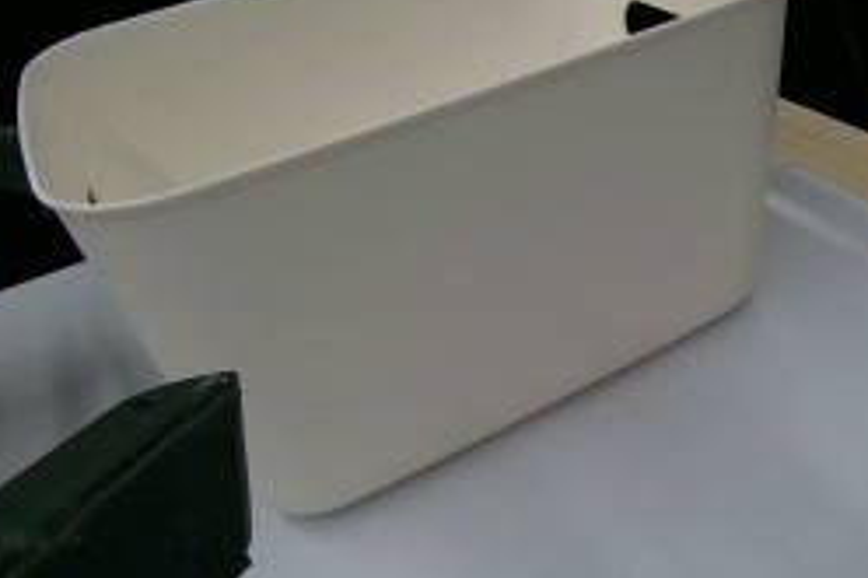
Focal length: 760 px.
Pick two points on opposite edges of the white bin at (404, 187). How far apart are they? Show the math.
Real size ≈ 22.8 cm
Edges: (118, 295), (772, 113)
Size in the image = √((772 − 118)² + (295 − 113)²) = 679 px
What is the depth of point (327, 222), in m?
0.214
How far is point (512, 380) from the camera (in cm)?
28.9
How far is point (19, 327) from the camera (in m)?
0.421
